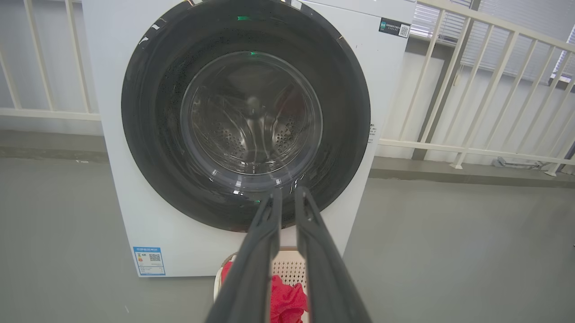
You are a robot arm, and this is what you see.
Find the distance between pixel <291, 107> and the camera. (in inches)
19.1 in

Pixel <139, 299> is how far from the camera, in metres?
0.583 m

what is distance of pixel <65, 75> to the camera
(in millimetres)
1138 mm

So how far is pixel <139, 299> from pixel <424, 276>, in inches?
36.5 in

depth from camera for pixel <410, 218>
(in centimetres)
112.6 cm

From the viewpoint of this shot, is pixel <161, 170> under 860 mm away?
yes

